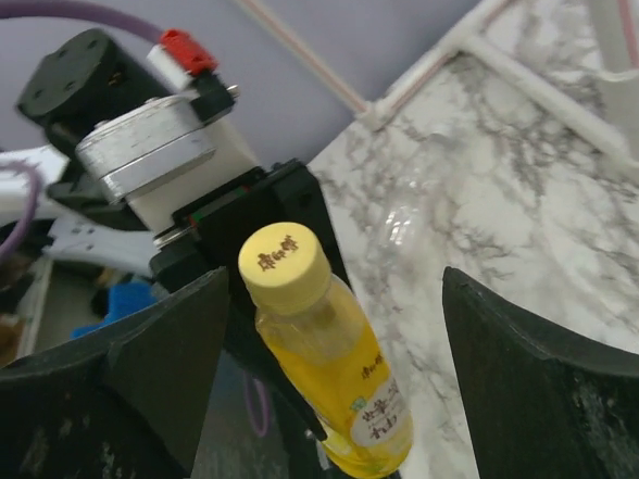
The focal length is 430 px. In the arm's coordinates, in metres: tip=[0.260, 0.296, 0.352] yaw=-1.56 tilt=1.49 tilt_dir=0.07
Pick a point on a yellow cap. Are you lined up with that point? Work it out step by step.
Yellow cap: at (284, 264)
Where the gripper would land if lowered straight down: (334, 277)
Offset right in the picture ≈ -0.012 m
Offset up in the picture ≈ 0.002 m
Picture right, in the arm's axes = (cos(yaw), sin(yaw)) = (cos(-1.56), sin(-1.56)) = (0.011, -1.000)
Picture up, in the arm's axes = (-sin(yaw), cos(yaw)) = (1.000, 0.011)
Move = offset right * picture right + offset up * picture up = -0.012 * (0.011, -1.000) + 0.002 * (1.000, 0.011) = (0.002, 0.012) m
New position = tip + move = (0.260, 0.296) + (0.002, 0.012) = (0.262, 0.308) m
Length of the move = sqrt(0.002^2 + 0.012^2) = 0.012 m
Lined up (within 0.02 m)? 0.012 < 0.02, so yes
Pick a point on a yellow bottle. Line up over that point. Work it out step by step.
Yellow bottle: at (312, 324)
Where the gripper would land if lowered straight down: (334, 277)
Offset right in the picture ≈ -0.022 m
Offset up in the picture ≈ -0.008 m
Picture right, in the arm's axes = (cos(yaw), sin(yaw)) = (cos(-1.56), sin(-1.56)) = (0.011, -1.000)
Picture up, in the arm's axes = (-sin(yaw), cos(yaw)) = (1.000, 0.011)
Move = offset right * picture right + offset up * picture up = -0.022 * (0.011, -1.000) + (-0.008) * (1.000, 0.011) = (-0.008, 0.022) m
New position = tip + move = (0.260, 0.296) + (-0.008, 0.022) = (0.252, 0.318) m
Length of the move = sqrt((-0.008)^2 + 0.022^2) = 0.023 m
Lined up already (within 0.02 m)? 0.023 >= 0.02, so no
